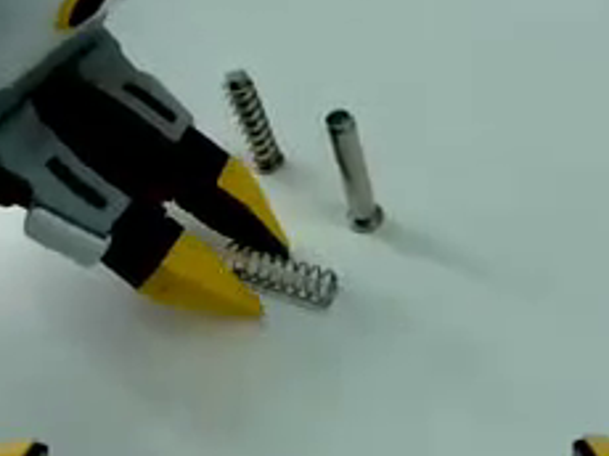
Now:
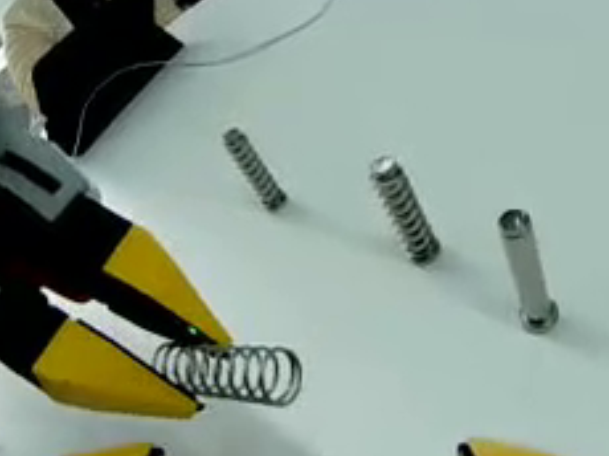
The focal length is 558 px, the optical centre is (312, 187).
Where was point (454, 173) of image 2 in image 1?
[305, 101]
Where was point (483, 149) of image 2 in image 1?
[334, 83]
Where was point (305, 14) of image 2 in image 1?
out of view
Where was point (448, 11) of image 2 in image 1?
out of view
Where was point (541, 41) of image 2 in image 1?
out of view
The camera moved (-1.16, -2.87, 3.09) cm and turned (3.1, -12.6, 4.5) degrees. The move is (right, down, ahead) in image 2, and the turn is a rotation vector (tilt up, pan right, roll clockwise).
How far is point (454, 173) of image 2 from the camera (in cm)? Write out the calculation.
Same point in image 1: (305, 101)
Lens distortion: small
Without the rotation = (305, 101) rotated by (-3.1, 12.6, -4.5) degrees = (423, 126)
Shift in y = 126 − 173 = -47 px
Pixels from centre = 126 − 187 = -61 px
Depth = (focal length × move down − pixels from centre × move ahead) ÷ shift = (558 × (-2.87) − (-61) × 3.09) ÷ (-47) = (-1601.46 − (-188.49)) ÷ (-47) = -1412.97 ÷ (-47) = 30.1 cm
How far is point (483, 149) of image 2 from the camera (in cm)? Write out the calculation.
Same point in image 1: (334, 83)
Lens distortion: small
Without the rotation = (334, 83) rotated by (-3.1, 12.6, -4.5) degrees = (452, 105)
Shift in y = 105 − 149 = -44 px
Pixels from centre = 105 − 187 = -82 px
Depth = (focal length × move down − pixels from centre × move ahead) ÷ shift = (558 × (-2.87) − (-82) × 3.09) ÷ (-44) = (-1601.46 − (-253.38)) ÷ (-44) = -1348.08 ÷ (-44) = 30.6 cm
